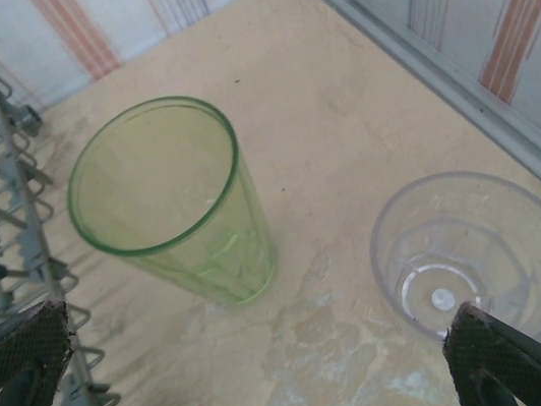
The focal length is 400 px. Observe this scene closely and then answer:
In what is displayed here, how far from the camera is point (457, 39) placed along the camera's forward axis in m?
0.368

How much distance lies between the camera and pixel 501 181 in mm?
194

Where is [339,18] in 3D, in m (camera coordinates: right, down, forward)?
(0.069, -0.184, 0.396)

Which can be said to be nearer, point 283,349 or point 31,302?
point 283,349

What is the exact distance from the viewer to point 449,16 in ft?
1.184

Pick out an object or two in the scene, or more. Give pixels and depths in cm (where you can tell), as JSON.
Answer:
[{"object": "clear cup", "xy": [476, 253]}, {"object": "green cup", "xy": [170, 203], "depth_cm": 24.6}]

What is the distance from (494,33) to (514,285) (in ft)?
0.700

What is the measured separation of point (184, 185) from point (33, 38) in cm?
29.7

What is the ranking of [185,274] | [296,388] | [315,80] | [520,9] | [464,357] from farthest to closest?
[315,80] > [520,9] > [296,388] > [185,274] > [464,357]

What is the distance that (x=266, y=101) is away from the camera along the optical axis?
0.366 metres

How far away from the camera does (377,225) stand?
0.645 feet

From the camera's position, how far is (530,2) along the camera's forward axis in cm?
28.6

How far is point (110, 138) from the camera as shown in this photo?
19.8 centimetres

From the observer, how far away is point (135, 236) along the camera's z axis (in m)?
0.214

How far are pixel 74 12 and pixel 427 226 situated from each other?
1.302ft

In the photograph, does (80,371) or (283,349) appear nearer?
(80,371)

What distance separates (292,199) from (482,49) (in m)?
0.215

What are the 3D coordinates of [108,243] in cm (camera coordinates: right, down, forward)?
(-7.2, 1.8, 17.4)
